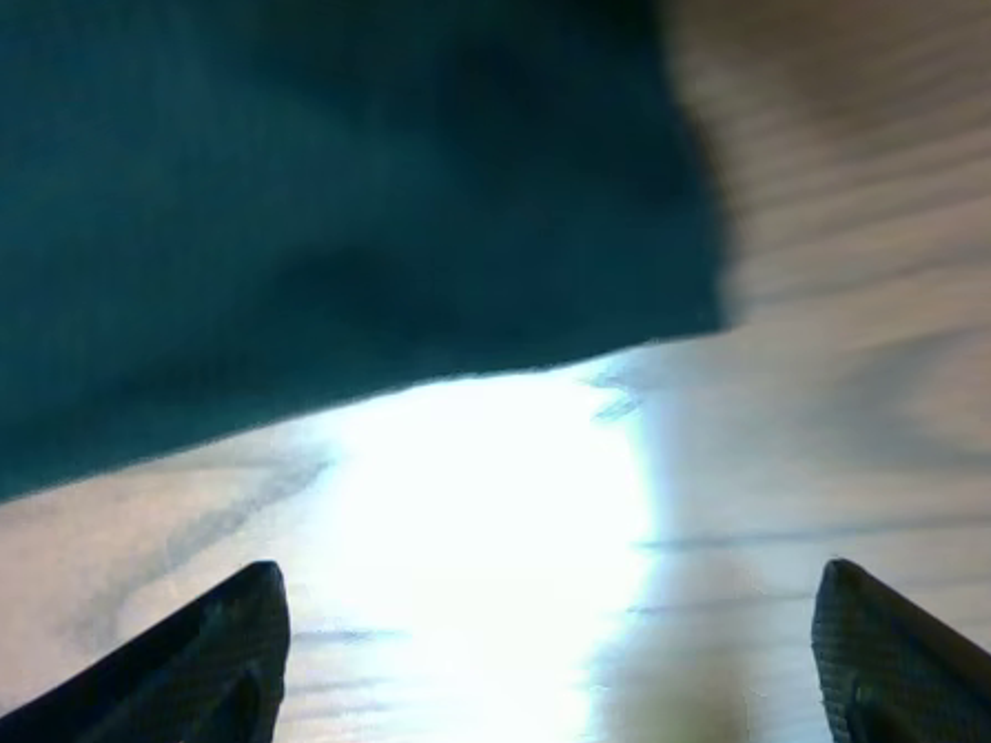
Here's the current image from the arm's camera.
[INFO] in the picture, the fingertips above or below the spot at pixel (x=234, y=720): above
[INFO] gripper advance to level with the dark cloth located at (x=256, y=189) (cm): 9.7
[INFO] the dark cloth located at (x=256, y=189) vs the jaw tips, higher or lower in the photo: higher
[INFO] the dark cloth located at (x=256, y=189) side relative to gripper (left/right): left
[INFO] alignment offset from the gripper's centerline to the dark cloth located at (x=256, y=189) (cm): 6.9 left, then 3.7 up
